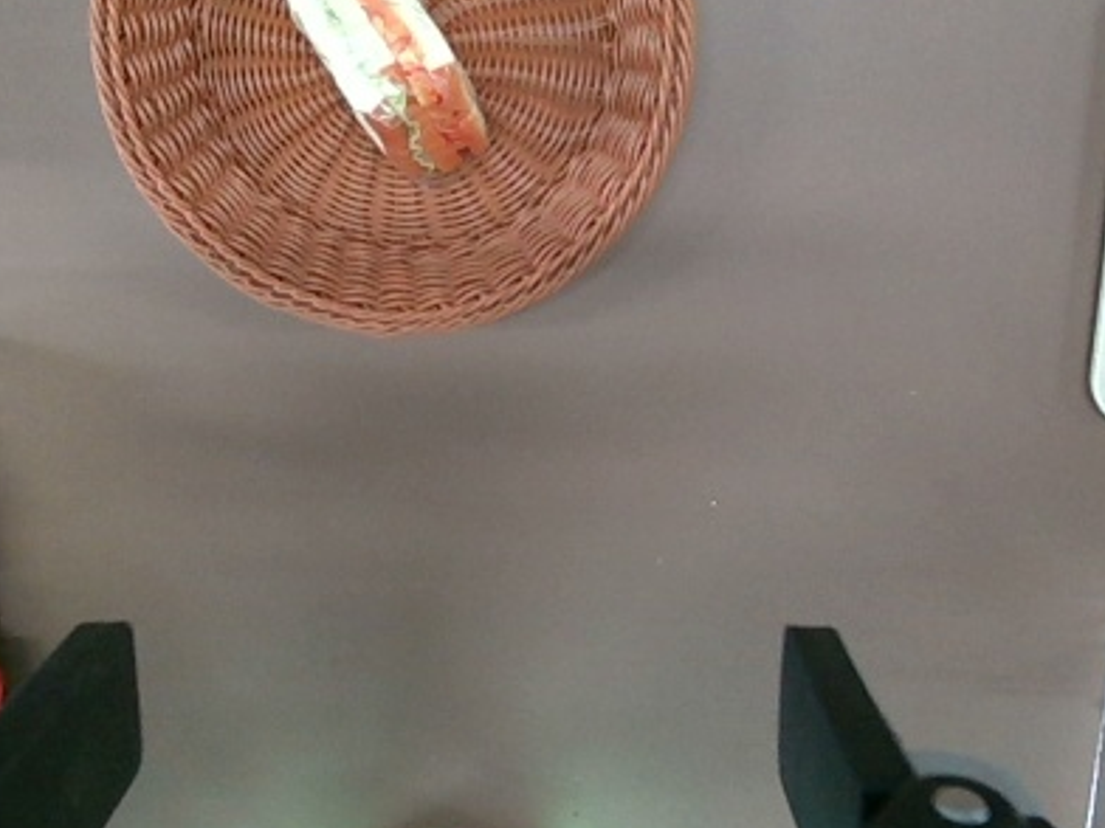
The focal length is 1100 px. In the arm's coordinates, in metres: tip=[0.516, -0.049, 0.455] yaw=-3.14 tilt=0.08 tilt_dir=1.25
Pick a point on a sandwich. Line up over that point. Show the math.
Sandwich: at (376, 26)
Spot straight below the gripper: (541, 195)
Error right in the picture ≈ -0.069 m
Error up in the picture ≈ 0.089 m
Picture right, in the arm's axes = (cos(yaw), sin(yaw)) = (cos(-3.14), sin(-3.14)) = (-1.000, -0.002)
Picture up, in the arm's axes = (-sin(yaw), cos(yaw)) = (0.002, -1.000)
Move = error right × picture right + error up × picture up = -0.069 × (-1.000, -0.002) + 0.089 × (0.002, -1.000) = (0.069, -0.089) m
Target = tip + move = (0.516, -0.049) + (0.069, -0.089) = (0.585, -0.138) m
Distance to move = √(0.069² + (-0.089)²) = 0.113 m
Lined up before the move (within 0.02 m)? 0.113 ≥ 0.02, so no
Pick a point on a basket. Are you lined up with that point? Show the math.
Basket: at (204, 207)
Spot straight below the gripper: (541, 195)
Error right in the picture ≈ -0.173 m
Error up in the picture ≈ 0.000 m
Picture right, in the arm's axes = (cos(yaw), sin(yaw)) = (cos(-3.14), sin(-3.14)) = (-1.000, -0.002)
Picture up, in the arm's axes = (-sin(yaw), cos(yaw)) = (0.002, -1.000)
Move = error right × picture right + error up × picture up = -0.173 × (-1.000, -0.002) + 0.000 × (0.002, -1.000) = (0.173, 0.000) m
Target = tip + move = (0.516, -0.049) + (0.173, 0.000) = (0.689, -0.049) m
Distance to move = √(0.173² + 0.000²) = 0.173 m
Lined up (within 0.02 m)? 0.173 ≥ 0.02, so no
